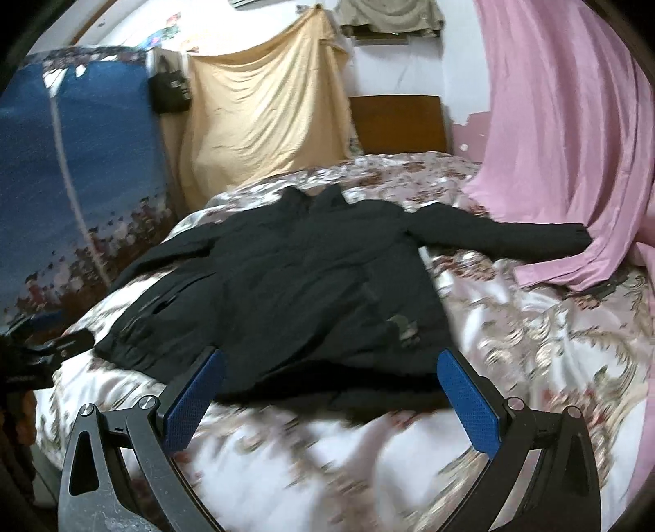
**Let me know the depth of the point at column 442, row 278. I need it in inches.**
It's 16.2 inches away.

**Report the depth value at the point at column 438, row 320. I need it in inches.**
Maybe 9.9 inches.

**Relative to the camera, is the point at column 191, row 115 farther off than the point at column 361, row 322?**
yes

